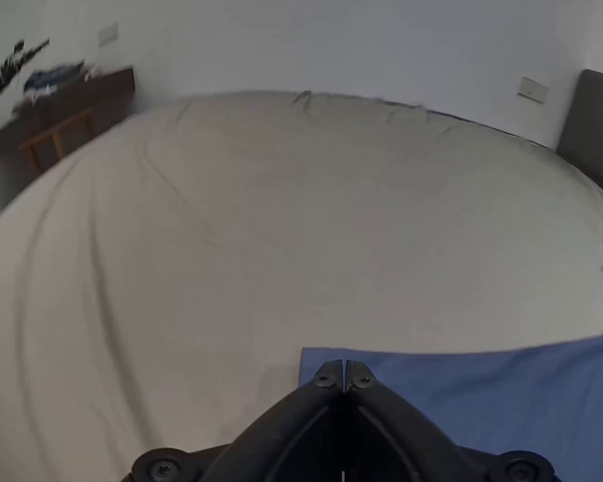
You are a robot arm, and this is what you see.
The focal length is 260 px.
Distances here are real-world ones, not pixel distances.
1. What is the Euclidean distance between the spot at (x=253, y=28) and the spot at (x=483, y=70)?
approx 99.9 centimetres
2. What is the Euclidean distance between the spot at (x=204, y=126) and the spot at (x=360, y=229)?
approx 56.5 centimetres
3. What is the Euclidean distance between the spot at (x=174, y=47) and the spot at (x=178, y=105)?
approx 37.0 centimetres
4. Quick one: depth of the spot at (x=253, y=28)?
Maybe 86.8 centimetres.
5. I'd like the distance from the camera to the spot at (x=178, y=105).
It's 93.1 centimetres away.
